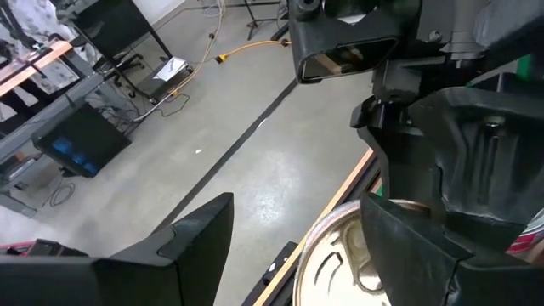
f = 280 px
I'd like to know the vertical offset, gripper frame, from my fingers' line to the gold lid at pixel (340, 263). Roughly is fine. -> That's 59 millimetres down, gripper frame.
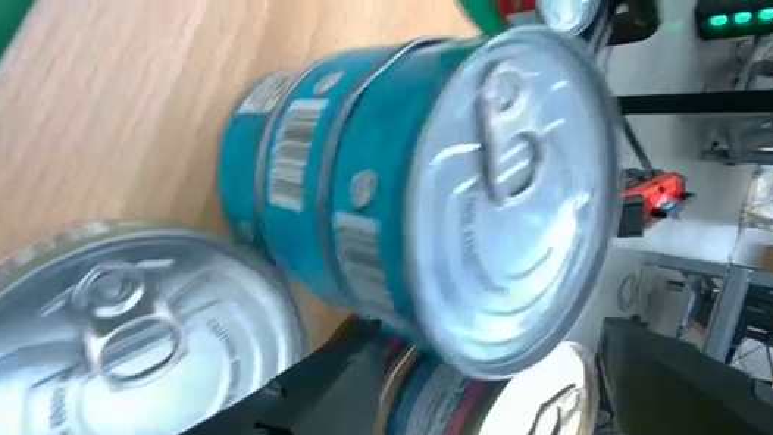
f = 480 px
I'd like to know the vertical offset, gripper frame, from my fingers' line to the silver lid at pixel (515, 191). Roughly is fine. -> That's 31 millimetres up, gripper frame.
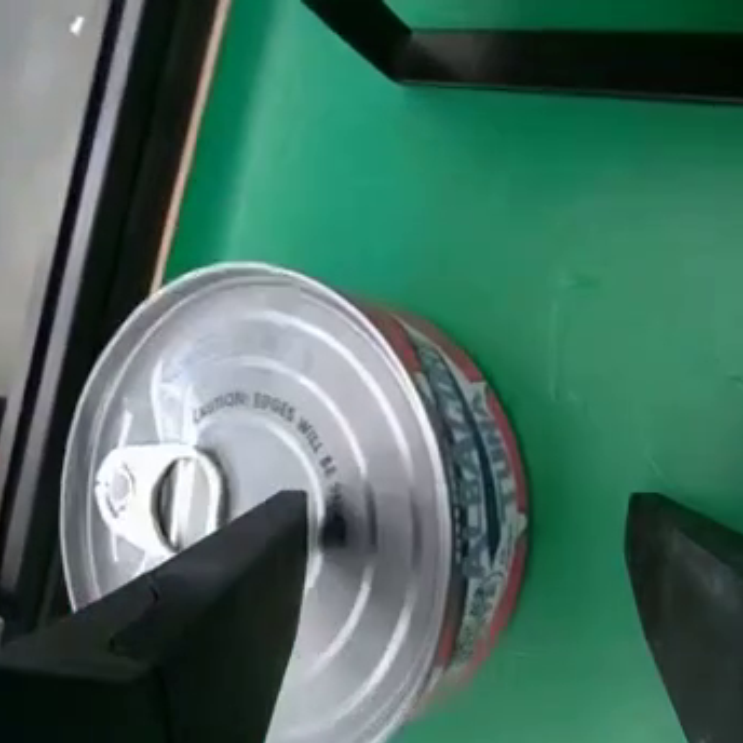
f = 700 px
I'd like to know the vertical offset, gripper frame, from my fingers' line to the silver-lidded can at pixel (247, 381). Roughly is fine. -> That's 18 millimetres up, gripper frame.
